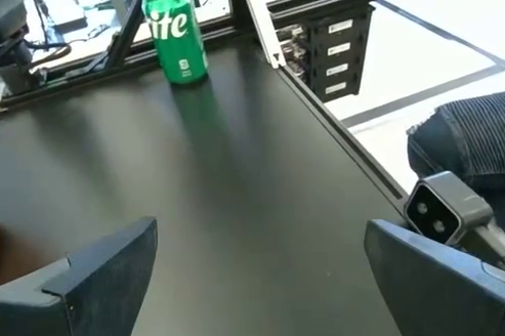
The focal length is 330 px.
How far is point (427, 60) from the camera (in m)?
1.74
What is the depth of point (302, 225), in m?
0.30
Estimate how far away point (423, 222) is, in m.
0.26
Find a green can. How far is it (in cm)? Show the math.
Location: (169, 10)
Edges: (154, 41), (198, 26)
Span in pixels = sqrt((198 - 154)**2 + (41 - 26)**2) = 46 px
Actual span ~ 6.1 cm
Distance = focal length * actual span / span in pixels = 330 * 6.1 / 46 = 43.8 cm
